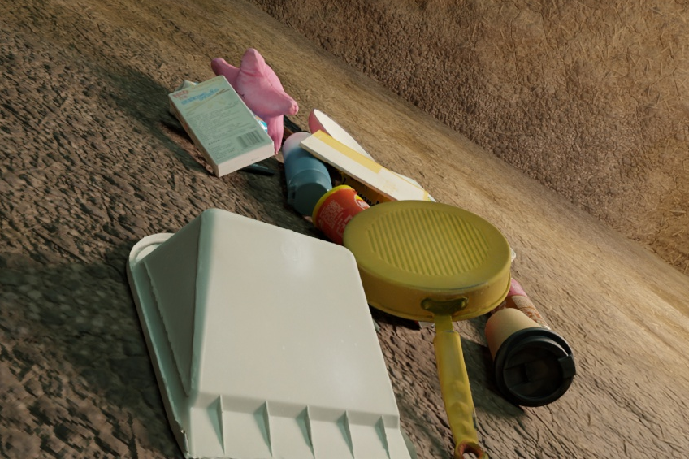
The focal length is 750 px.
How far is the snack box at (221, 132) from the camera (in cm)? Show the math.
Opposite edges: (189, 82), (246, 167)
Actual size parallel to the image plane ≈ 13.9 cm
Size in pixels = √((246 - 189)² + (167 - 82)²) = 102 px
Depth = focal length · actual size / size in pixels = 750 · 13.9 / 102 = 102.2 cm
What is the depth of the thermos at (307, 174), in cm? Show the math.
Opposite edges: (302, 132), (310, 216)
Actual size parallel to the image plane ≈ 12.5 cm
Size in pixels = √((310 - 302)² + (216 - 132)²) = 84 px
Depth = focal length · actual size / size in pixels = 750 · 12.5 / 84 = 111.6 cm
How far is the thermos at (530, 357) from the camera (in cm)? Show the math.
Opposite edges: (517, 309), (517, 405)
Actual size parallel to the image plane ≈ 11.4 cm
Size in pixels = 405 - 309 = 96 px
Depth = focal length · actual size / size in pixels = 750 · 11.4 / 96 = 89.1 cm
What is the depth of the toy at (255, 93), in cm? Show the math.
Opposite edges: (213, 58), (281, 146)
Actual size parallel to the image plane ≈ 17.5 cm
Size in pixels = √((281 - 213)² + (146 - 58)²) = 111 px
Depth = focal length · actual size / size in pixels = 750 · 17.5 / 111 = 118.2 cm
